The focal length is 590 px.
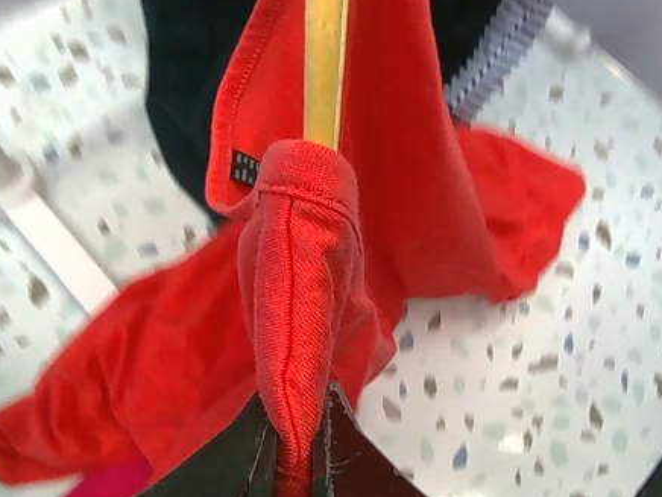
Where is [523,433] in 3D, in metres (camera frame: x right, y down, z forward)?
(0.159, 0.153, 0.477)

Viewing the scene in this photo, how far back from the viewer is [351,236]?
11.5cm

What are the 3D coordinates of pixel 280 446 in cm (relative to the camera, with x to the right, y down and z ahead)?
(-0.8, 3.3, 9.6)

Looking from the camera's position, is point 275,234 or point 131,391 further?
point 131,391

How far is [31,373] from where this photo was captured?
441mm

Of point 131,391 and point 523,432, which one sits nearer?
point 131,391

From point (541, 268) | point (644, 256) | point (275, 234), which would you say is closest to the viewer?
point (275, 234)

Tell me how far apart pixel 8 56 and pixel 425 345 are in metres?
0.468

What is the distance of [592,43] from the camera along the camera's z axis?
0.702m

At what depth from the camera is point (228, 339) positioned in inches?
16.90

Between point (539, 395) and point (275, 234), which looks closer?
point (275, 234)

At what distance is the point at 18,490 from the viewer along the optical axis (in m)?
0.404

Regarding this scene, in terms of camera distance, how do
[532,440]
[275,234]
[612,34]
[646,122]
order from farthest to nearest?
[612,34]
[646,122]
[532,440]
[275,234]

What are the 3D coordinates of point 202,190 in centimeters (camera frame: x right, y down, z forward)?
(-11.1, -4.9, 51.8)

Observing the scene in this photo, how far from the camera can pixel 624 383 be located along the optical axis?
511 millimetres

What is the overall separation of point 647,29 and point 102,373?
2.236 ft

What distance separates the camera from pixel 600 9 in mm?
715

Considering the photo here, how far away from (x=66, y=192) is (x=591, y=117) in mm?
536

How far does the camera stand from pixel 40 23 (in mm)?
588

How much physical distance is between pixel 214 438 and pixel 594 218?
0.568 metres

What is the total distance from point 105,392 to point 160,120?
249 mm

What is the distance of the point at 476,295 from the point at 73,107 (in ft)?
1.328

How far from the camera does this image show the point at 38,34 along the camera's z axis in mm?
583
